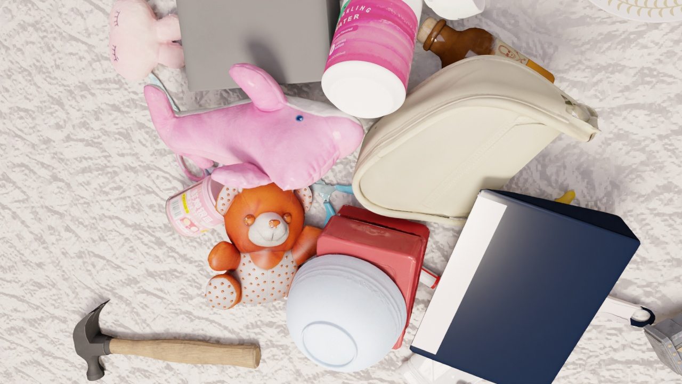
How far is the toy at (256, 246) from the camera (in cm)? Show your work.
Edge pixels: (262, 185), (262, 303)
Real span across the line of sight ≈ 15.6 cm
Span in the image = 303 − 185 = 118 px
Focal length ≈ 490 px
Depth = focal length × real span / span in the image = 490 × 15.6 / 118 = 64.8 cm
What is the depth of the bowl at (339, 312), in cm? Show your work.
Edge pixels: (286, 312), (407, 313)
Real span across the line of sight ≈ 14.3 cm
Span in the image = √((407 − 286)² + (313 − 312)²) = 121 px
Depth = focal length × real span / span in the image = 490 × 14.3 / 121 = 57.9 cm
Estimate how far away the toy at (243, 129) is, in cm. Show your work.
Edge pixels: (147, 85), (323, 176)
Real span across the line of sight ≈ 23.2 cm
Span in the image = √((323 − 147)² + (176 − 85)²) = 198 px
Depth = focal length × real span / span in the image = 490 × 23.2 / 198 = 57.4 cm
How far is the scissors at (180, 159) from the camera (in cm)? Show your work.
Edge pixels: (148, 76), (210, 174)
Real span across the line of sight ≈ 16.3 cm
Span in the image = √((210 − 148)² + (174 − 76)²) = 116 px
Depth = focal length × real span / span in the image = 490 × 16.3 / 116 = 68.9 cm
